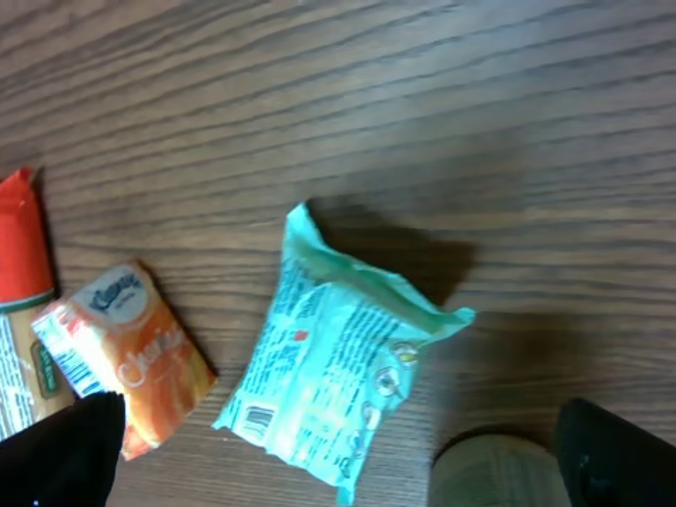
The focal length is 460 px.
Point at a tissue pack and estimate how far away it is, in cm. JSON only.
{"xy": [124, 358], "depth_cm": 19.0}
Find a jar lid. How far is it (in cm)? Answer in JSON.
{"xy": [499, 472], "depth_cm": 18.0}
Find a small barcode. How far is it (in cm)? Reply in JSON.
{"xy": [257, 420], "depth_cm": 21.1}
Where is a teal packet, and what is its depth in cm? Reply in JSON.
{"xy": [344, 351], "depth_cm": 19.0}
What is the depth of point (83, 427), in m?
0.082
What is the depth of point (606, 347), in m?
0.185
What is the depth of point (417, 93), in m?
0.177
